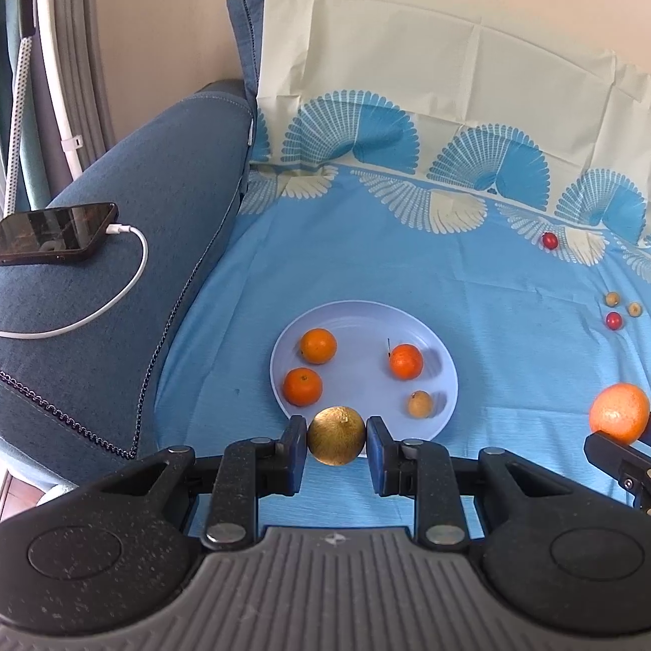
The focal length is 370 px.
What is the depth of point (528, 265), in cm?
56.5
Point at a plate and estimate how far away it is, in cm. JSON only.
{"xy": [358, 378], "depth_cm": 39.1}
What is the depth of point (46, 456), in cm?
18.6
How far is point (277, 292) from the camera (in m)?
0.47
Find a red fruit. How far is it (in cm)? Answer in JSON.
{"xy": [614, 322], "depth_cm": 48.8}
